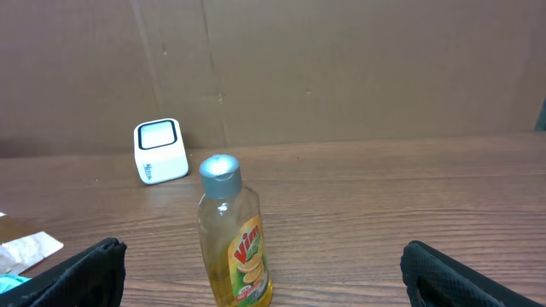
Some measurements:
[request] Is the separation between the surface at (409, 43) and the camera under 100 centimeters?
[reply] yes
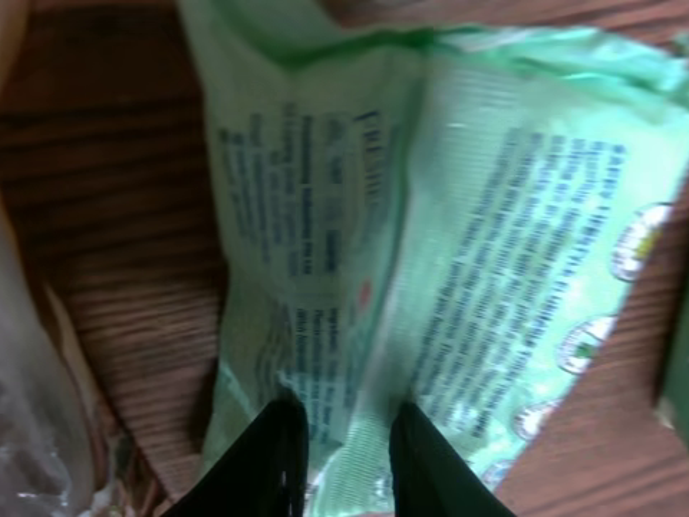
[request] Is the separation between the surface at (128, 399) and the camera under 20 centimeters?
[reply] yes
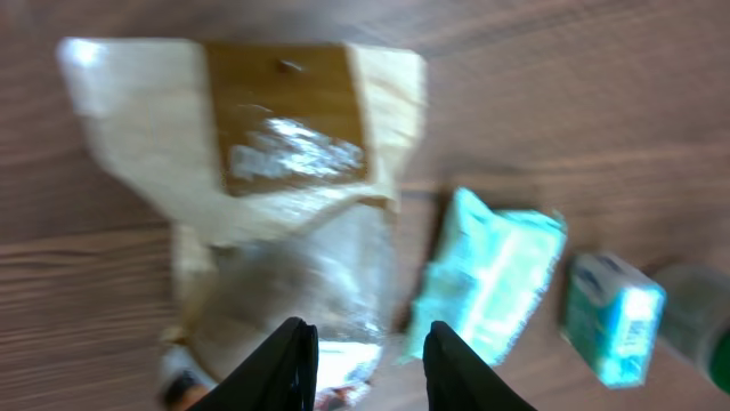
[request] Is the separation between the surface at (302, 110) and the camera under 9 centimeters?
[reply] no
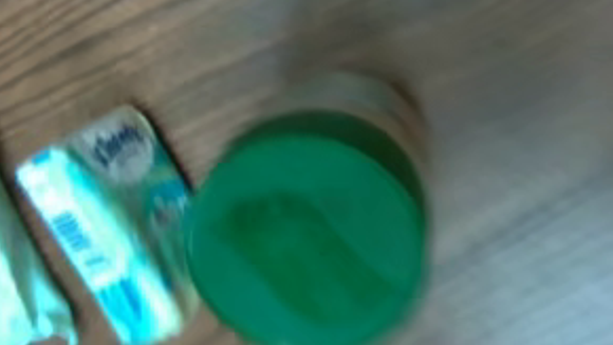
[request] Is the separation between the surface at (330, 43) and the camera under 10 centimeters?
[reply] no
